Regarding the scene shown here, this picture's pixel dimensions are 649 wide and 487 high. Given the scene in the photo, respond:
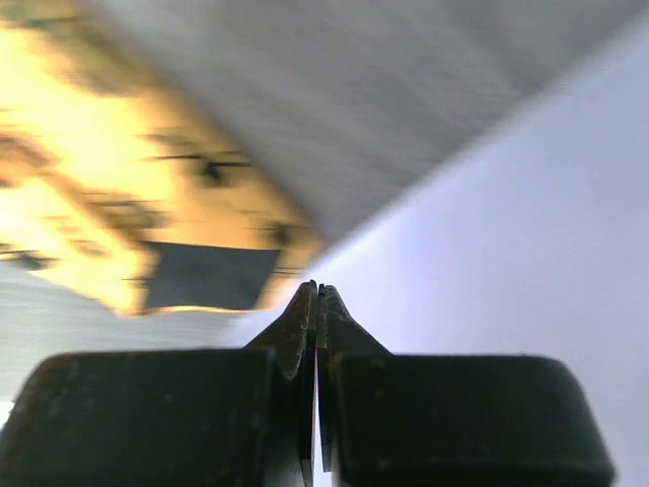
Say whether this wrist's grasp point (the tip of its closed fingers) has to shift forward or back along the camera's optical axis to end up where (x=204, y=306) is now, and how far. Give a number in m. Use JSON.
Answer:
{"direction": "forward", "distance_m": 0.026}

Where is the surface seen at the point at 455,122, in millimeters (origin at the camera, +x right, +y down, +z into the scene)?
(37, -34, 112)

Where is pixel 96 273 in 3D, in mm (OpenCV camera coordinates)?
(-81, 11, 140)

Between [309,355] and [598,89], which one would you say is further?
[598,89]

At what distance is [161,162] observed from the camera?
0.339 feet

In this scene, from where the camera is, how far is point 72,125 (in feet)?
0.292

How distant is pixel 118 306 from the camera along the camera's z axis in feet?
0.531

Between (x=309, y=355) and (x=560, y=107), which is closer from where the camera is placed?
(x=309, y=355)

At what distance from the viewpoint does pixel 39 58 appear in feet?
0.248

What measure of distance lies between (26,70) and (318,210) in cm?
8.4

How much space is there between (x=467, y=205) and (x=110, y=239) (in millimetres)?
123

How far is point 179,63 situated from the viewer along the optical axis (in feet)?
0.271

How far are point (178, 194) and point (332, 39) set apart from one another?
0.199ft

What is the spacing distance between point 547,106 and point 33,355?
0.235 m

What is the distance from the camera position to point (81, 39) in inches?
2.93

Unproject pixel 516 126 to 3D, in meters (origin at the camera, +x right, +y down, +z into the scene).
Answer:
(0.058, -0.035, 0.119)

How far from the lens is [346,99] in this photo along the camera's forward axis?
3.89 inches

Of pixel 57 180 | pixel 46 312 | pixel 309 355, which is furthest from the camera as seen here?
pixel 46 312

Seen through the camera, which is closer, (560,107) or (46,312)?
(560,107)

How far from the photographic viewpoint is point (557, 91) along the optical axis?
0.111m

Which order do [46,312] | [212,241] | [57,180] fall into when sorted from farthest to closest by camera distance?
[46,312] > [212,241] > [57,180]

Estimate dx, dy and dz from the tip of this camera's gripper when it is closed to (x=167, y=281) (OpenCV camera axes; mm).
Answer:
(-58, -3, 2)

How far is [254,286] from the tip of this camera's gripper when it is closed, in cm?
3.4

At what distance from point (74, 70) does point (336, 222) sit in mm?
88

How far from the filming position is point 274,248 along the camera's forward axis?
148mm

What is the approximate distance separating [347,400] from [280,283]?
0.459ft

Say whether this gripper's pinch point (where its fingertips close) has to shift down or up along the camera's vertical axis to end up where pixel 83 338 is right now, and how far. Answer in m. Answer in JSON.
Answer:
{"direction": "down", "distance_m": 0.026}
